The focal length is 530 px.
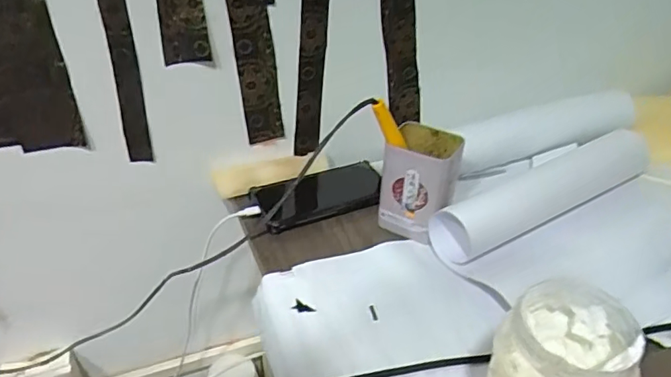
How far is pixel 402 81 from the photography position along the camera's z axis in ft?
2.22

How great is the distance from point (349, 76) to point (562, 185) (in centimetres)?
28.7

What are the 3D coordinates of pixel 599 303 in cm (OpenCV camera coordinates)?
(16.2, 7.0, 32.5)

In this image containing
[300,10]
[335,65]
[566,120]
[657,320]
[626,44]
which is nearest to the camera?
[657,320]

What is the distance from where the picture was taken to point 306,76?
24.88 inches

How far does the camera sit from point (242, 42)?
1.914ft

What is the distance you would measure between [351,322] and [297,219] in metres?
0.15

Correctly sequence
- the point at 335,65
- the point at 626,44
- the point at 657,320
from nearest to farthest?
the point at 657,320, the point at 335,65, the point at 626,44

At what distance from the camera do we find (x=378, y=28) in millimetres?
626

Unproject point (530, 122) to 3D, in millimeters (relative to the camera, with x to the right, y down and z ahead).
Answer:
(259, -88, 705)

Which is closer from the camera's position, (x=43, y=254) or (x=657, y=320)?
(x=657, y=320)

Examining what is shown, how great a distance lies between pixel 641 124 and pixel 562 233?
27.7 centimetres

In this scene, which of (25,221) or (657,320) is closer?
(657,320)

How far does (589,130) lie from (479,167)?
0.551 feet

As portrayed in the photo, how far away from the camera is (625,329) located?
321mm

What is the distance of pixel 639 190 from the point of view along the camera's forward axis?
0.67m

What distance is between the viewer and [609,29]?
82.2 cm

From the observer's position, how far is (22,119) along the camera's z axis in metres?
0.54

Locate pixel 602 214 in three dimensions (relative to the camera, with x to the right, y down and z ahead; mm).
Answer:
(318, 31, 633)

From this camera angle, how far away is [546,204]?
2.010ft

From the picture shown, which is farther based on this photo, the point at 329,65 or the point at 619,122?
the point at 619,122

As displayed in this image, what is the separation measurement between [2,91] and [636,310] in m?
0.65

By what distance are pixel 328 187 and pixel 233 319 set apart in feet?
0.89
